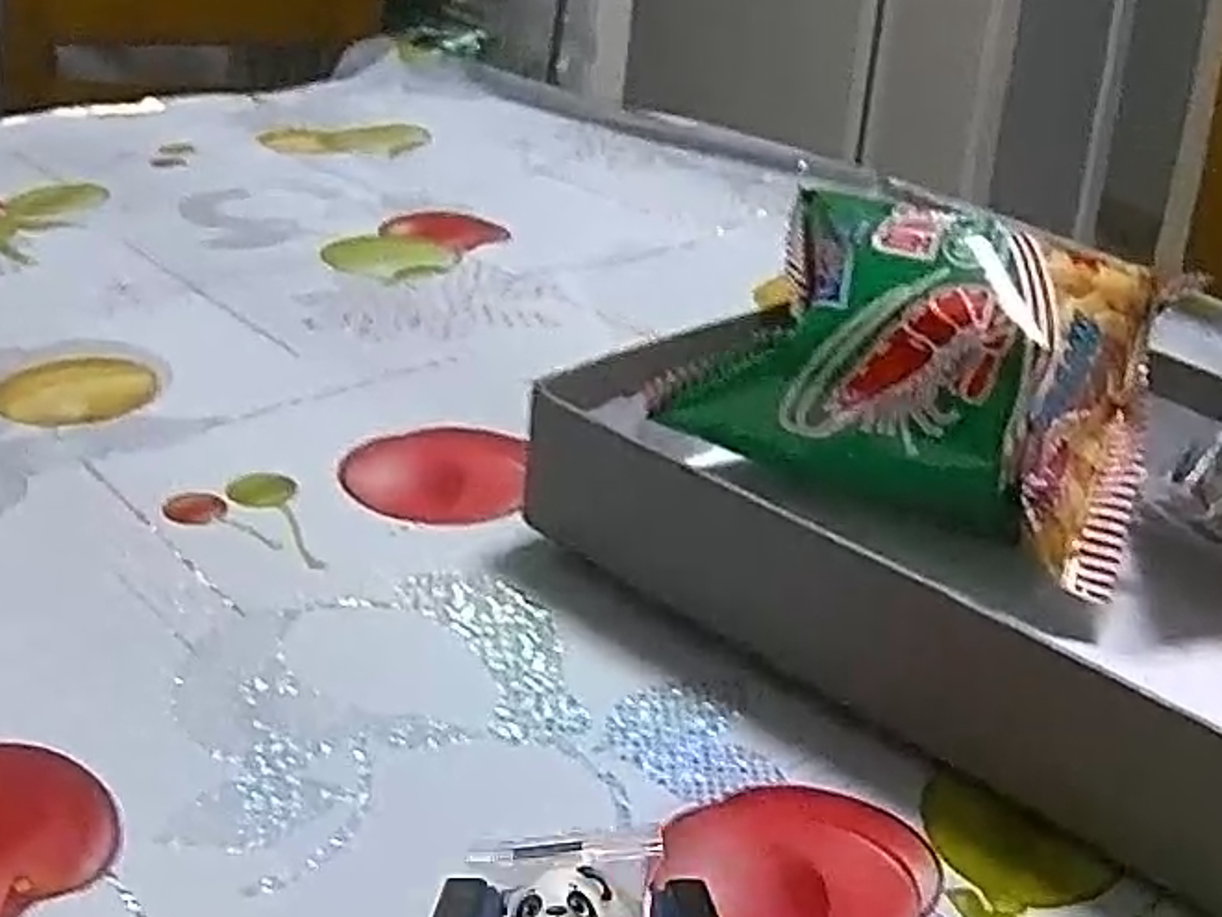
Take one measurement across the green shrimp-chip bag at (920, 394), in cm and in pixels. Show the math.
Actual size ≈ 8.3 cm
Opposite edges: (875, 504), (995, 217)
Size in pixels = √((995 − 875)² + (504 − 217)²) = 311 px
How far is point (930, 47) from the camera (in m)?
2.450
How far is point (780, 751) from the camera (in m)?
0.288
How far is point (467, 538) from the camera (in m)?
0.353
